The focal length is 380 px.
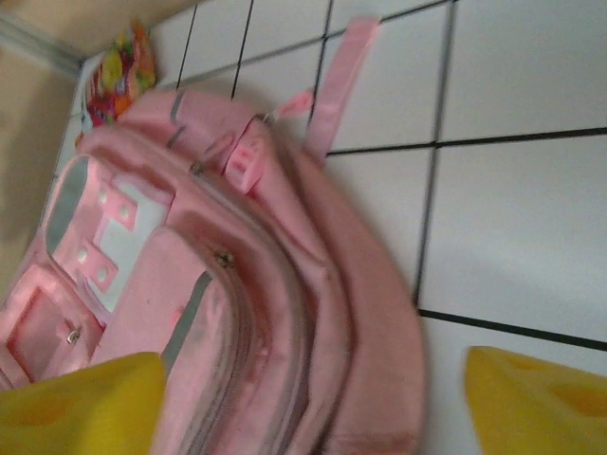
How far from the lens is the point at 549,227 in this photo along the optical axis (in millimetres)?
182

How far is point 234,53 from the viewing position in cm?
36.7

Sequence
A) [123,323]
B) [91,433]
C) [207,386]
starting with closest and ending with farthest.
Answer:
1. [91,433]
2. [207,386]
3. [123,323]

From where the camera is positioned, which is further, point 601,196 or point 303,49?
point 303,49

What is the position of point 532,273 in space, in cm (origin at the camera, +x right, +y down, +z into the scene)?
(11.3, 2.1, 18.2)

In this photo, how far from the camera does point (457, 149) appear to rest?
0.22 metres

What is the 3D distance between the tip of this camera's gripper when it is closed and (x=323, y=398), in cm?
10.5

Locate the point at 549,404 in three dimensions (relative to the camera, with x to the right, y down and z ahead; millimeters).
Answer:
(42, 29, 62)

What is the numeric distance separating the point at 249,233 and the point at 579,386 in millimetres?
173

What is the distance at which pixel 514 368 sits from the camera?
0.08 meters

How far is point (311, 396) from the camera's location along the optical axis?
0.618ft

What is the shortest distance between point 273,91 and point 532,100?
200 millimetres

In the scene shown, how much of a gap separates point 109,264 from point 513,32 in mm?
332

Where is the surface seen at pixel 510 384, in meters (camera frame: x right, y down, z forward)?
(0.041, 0.030, 0.073)

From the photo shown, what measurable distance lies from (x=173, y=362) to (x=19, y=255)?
56.4 centimetres

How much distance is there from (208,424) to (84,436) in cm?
15.4

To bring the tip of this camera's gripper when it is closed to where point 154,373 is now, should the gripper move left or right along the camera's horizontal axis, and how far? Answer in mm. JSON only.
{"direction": "left", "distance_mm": 38}

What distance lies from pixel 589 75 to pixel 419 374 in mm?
173

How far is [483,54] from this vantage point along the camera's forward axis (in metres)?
0.22

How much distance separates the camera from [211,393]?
20.1 cm

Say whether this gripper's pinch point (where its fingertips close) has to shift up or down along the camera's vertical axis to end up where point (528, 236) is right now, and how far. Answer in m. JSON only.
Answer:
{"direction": "up", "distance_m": 0.032}

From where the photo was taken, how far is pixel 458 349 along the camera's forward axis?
0.20 meters

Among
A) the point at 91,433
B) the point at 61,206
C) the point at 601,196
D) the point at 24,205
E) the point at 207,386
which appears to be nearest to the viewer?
the point at 91,433

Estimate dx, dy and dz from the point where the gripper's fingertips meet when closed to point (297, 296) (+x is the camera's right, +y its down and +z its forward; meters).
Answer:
(-0.005, 0.000, 0.109)

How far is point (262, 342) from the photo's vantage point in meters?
0.20

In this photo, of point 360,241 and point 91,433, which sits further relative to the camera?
point 360,241
